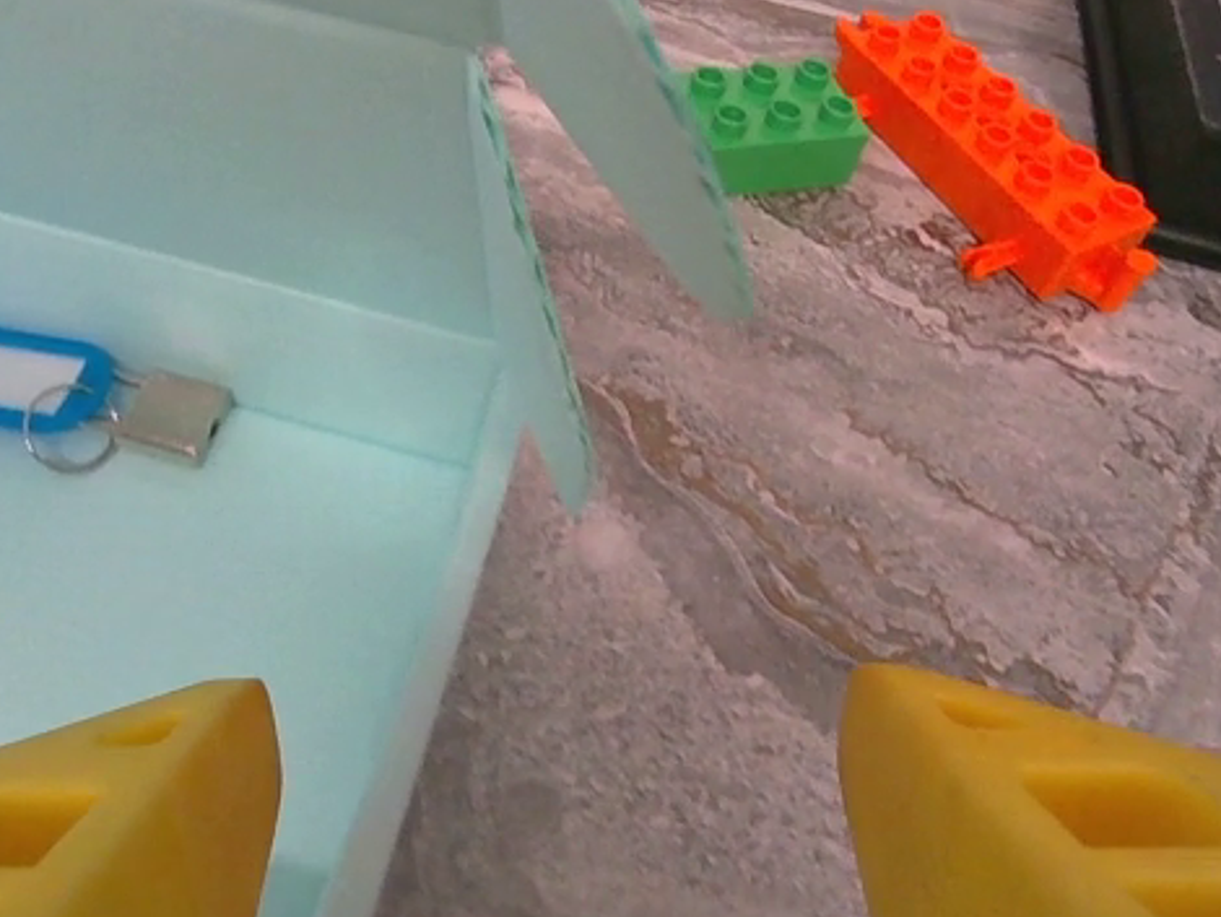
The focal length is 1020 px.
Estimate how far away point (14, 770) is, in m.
0.074
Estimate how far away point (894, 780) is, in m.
0.082
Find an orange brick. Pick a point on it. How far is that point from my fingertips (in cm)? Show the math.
Where the fingertips would meet: pixel (560, 723), depth ~ 9.3 cm
Orange brick: pixel (993, 157), depth ~ 27.4 cm
Forward = object depth - fingertip depth = 27.4 - 9.3 = 18.1 cm
Right of the fingertips ~ 12.0 cm
Down from the fingertips ~ -8.5 cm
Straight-line distance = sqrt(forward**2 + right**2 + down**2) = sqrt(18.1**2 + 12.0**2 + (-8.5)**2) = 23.3 cm
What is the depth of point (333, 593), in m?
0.194
